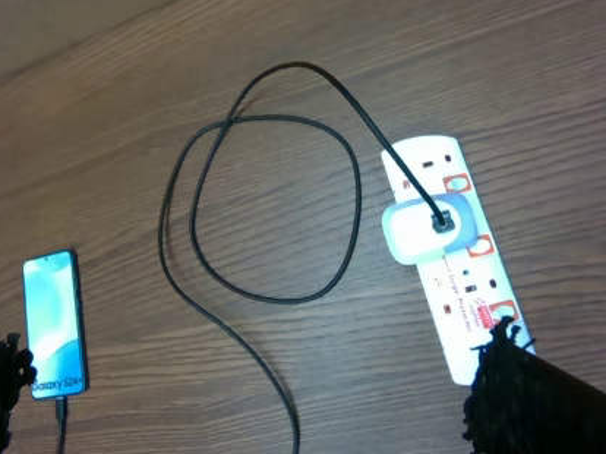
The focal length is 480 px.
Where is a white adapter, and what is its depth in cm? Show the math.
Location: (454, 257)
Edge pixels: (418, 269), (494, 241)
Span in the image = √((494 - 418)² + (269 - 241)²) = 81 px
Actual span ≈ 6.4 cm
Distance = focal length · actual span / span in the image = 480 · 6.4 / 81 = 37.9 cm
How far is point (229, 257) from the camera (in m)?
0.487
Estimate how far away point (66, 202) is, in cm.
57.3
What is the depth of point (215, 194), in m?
0.505
